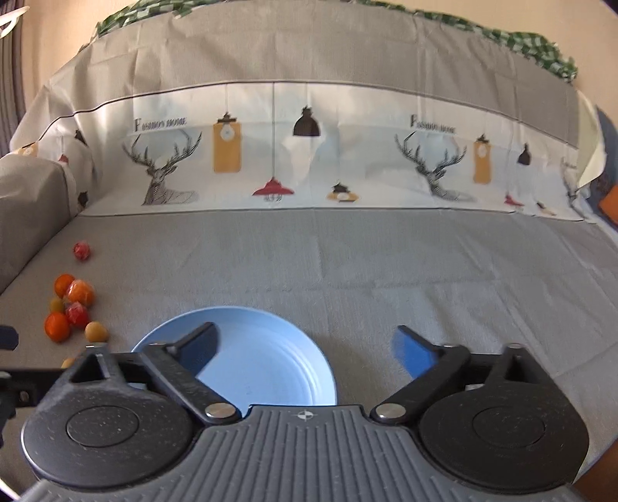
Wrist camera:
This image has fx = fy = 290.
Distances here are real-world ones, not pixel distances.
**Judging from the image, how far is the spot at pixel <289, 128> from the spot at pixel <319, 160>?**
9.2 centimeters

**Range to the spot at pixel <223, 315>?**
29.0 centimeters

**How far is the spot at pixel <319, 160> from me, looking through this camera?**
58.2 centimeters

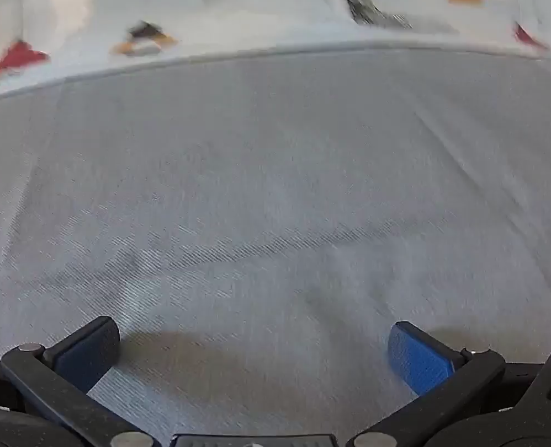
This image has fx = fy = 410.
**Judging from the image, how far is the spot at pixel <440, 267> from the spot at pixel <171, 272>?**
10.3 centimeters

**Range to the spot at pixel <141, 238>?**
15.7 centimeters

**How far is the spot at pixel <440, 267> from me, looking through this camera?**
15.5 centimeters

